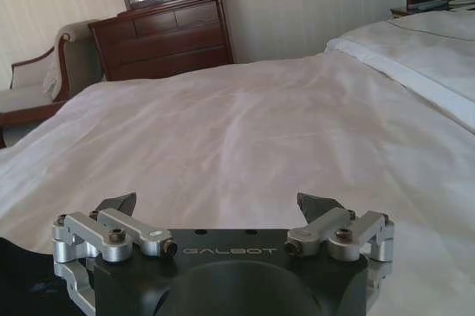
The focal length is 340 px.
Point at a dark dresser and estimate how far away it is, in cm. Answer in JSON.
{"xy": [179, 36], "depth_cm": 281.0}
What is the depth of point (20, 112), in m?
1.60
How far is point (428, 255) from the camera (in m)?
0.35
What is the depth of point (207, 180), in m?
0.57
